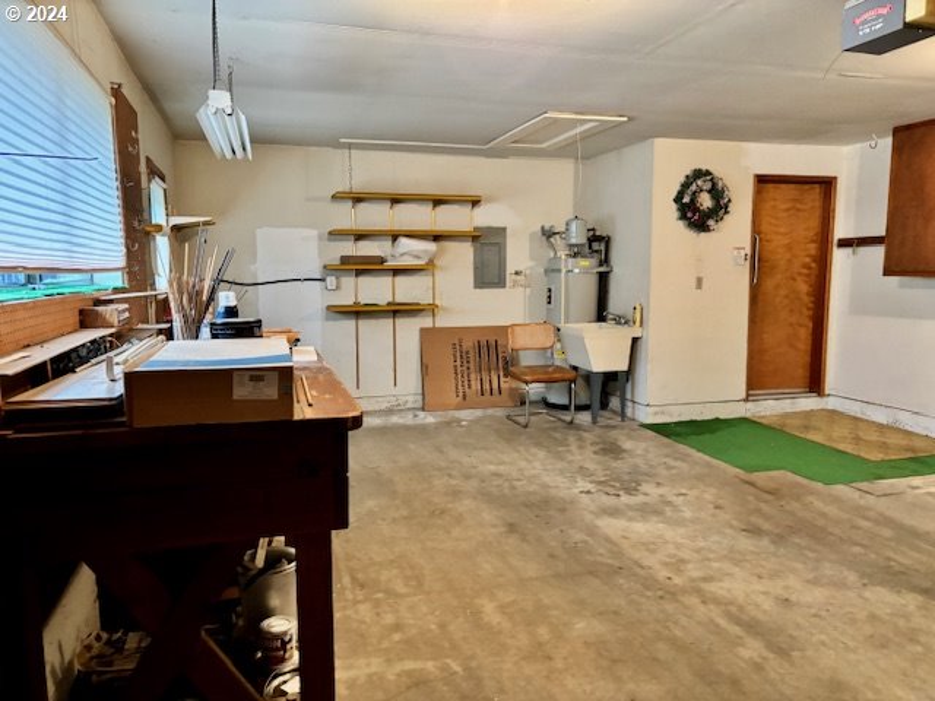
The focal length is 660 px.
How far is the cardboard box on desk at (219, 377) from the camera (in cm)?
130.9
